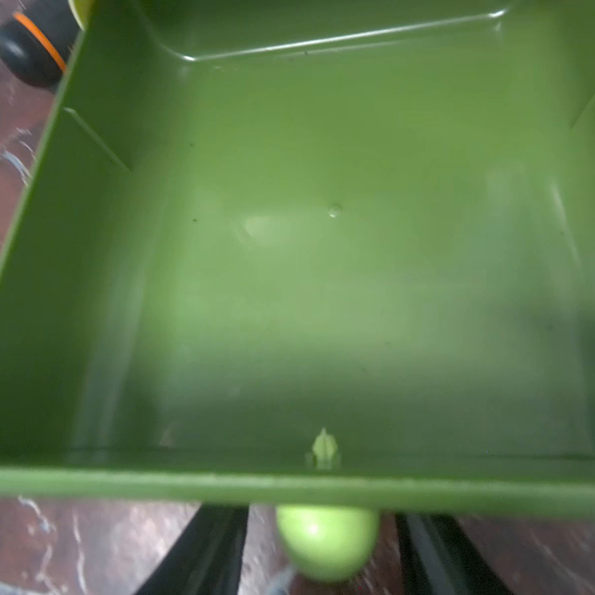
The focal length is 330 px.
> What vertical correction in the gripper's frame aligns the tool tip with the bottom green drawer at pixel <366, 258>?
up: 4.1 centimetres
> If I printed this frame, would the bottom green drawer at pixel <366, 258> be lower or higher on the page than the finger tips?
higher
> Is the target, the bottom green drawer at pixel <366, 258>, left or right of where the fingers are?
right
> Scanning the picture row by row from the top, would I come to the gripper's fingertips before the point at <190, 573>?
yep
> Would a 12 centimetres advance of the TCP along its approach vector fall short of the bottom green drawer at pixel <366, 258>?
nope
